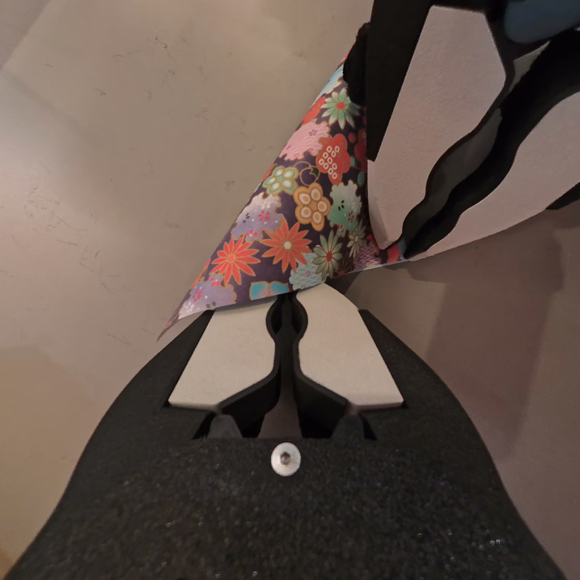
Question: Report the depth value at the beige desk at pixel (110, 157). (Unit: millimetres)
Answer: Around 170 millimetres.

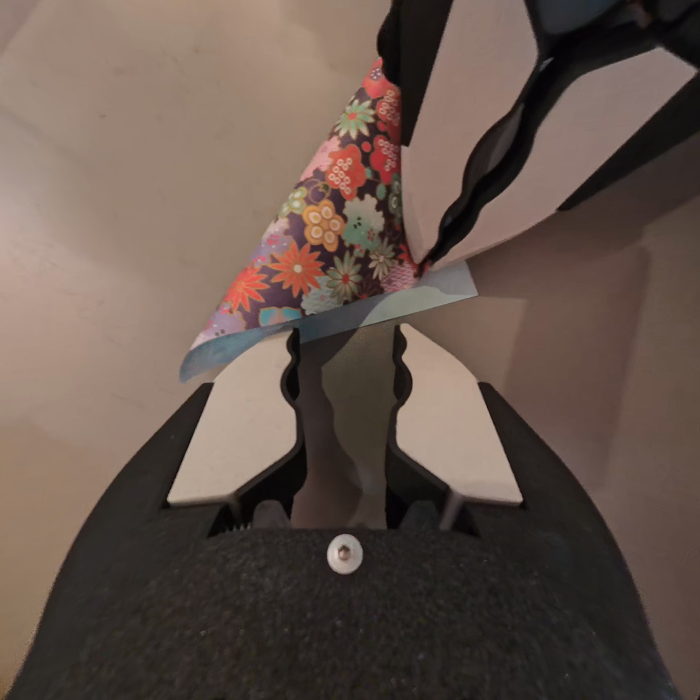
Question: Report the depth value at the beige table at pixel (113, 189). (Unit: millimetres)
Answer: Around 173 millimetres.

